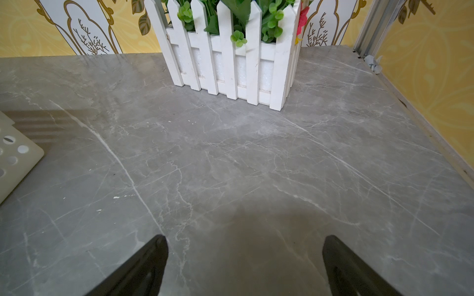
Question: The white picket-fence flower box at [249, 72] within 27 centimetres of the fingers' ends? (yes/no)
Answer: yes

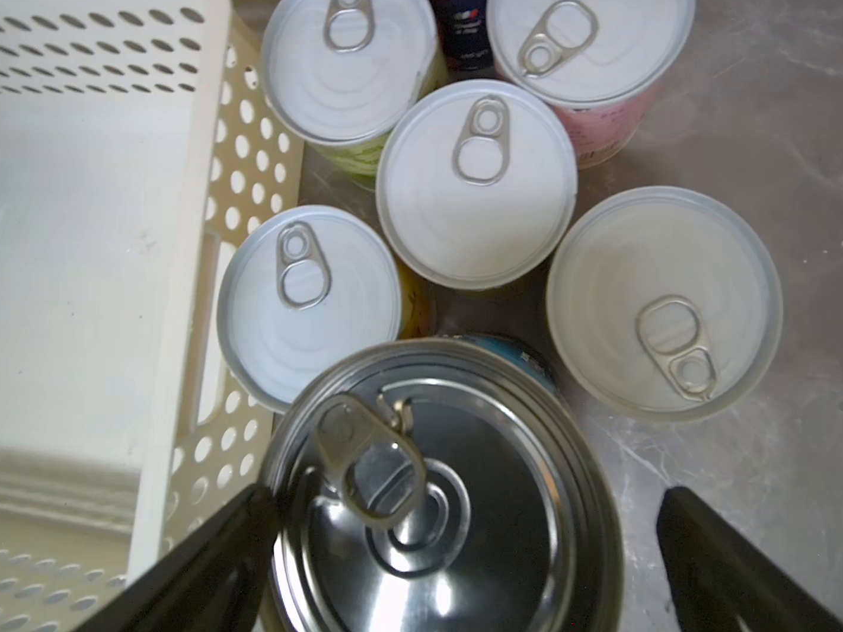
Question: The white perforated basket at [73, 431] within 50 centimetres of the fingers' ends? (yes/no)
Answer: yes

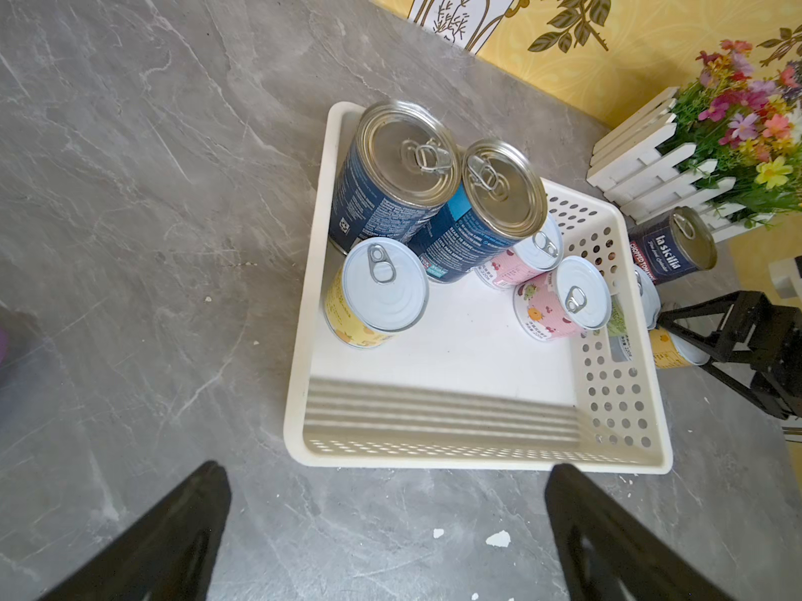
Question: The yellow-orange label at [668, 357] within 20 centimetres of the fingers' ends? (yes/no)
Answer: no

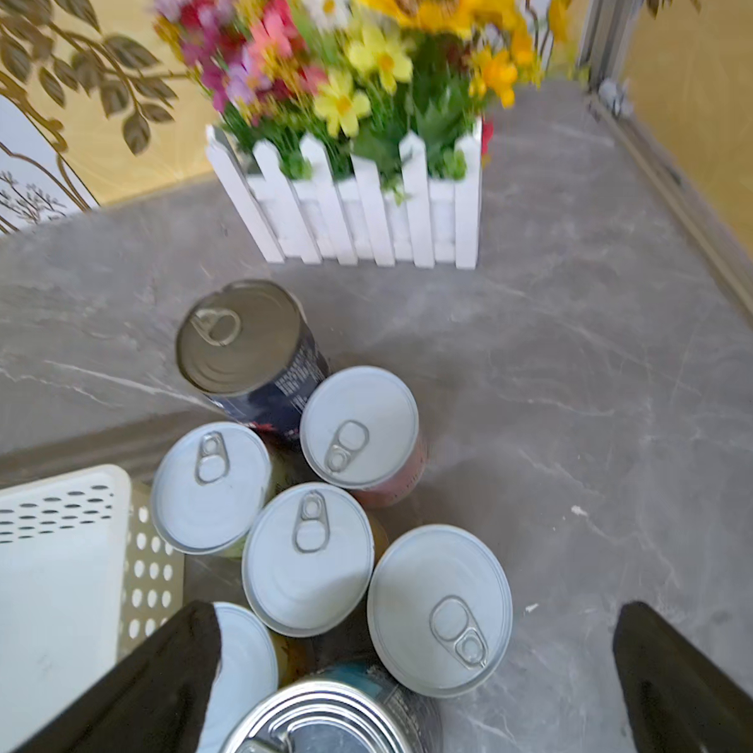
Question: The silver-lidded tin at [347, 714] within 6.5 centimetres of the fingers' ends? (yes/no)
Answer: no

